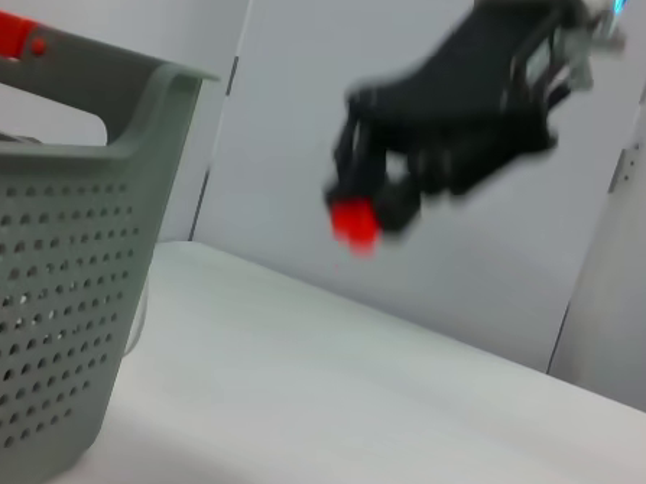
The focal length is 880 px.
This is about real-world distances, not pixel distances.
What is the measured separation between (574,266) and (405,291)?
163 mm

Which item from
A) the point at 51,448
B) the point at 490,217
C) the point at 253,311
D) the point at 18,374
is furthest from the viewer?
the point at 490,217

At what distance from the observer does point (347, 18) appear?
0.887 metres

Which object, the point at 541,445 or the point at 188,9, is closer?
the point at 541,445

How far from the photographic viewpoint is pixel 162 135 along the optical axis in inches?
14.28

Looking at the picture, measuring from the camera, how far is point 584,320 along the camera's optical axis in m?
0.864

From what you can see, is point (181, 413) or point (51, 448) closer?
point (51, 448)

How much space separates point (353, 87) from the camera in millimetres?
894

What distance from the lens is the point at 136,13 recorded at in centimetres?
74.1

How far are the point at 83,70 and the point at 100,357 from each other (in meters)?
0.155

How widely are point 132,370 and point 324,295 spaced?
362 millimetres

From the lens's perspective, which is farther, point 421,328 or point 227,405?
point 421,328

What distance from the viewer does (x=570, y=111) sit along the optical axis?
0.841m

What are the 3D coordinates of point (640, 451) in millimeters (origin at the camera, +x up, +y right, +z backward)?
(-159, 240, -696)

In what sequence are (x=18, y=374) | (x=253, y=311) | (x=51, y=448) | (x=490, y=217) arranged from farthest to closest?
(x=490, y=217) > (x=253, y=311) > (x=51, y=448) > (x=18, y=374)

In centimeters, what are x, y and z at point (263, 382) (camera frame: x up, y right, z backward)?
(-9.6, -4.1, -60.4)

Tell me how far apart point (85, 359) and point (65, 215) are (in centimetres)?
8.0

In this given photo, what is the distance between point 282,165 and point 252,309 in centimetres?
21.4

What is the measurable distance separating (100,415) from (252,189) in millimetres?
548

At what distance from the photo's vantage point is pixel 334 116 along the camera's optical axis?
90.4 cm

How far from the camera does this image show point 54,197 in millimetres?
311

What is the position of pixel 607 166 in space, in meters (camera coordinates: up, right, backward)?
(0.070, 0.261, -0.837)

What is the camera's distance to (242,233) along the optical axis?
95.1 cm
